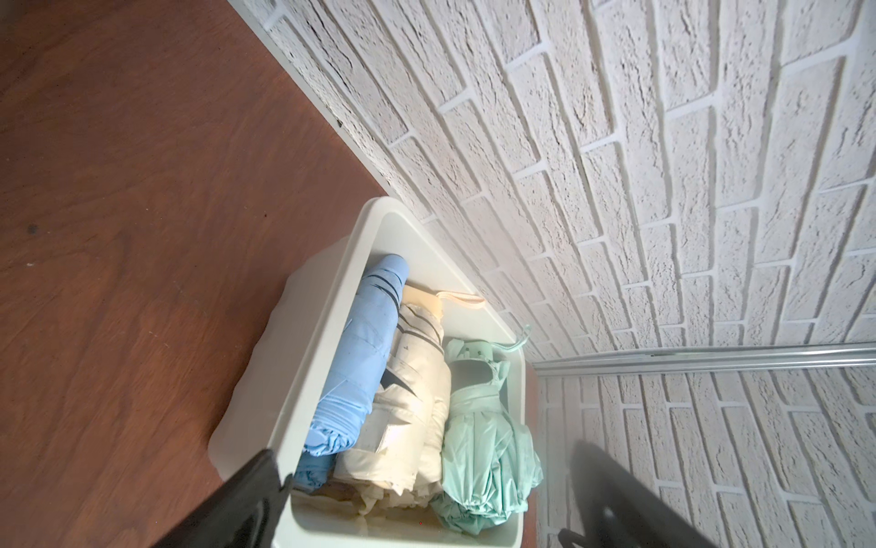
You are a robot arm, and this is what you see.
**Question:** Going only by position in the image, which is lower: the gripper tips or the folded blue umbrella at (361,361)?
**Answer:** The gripper tips

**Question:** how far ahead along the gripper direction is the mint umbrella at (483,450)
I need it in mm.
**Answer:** 136 mm

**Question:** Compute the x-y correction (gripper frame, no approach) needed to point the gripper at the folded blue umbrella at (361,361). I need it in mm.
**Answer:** Left by 45 mm and down by 43 mm

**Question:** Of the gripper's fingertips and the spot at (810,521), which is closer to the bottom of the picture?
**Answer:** The spot at (810,521)

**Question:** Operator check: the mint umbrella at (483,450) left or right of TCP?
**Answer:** Right

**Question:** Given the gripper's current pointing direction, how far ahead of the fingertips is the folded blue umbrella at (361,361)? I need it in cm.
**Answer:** 9.2 cm

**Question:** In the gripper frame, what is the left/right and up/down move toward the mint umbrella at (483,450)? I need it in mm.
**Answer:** Right by 51 mm and down by 184 mm

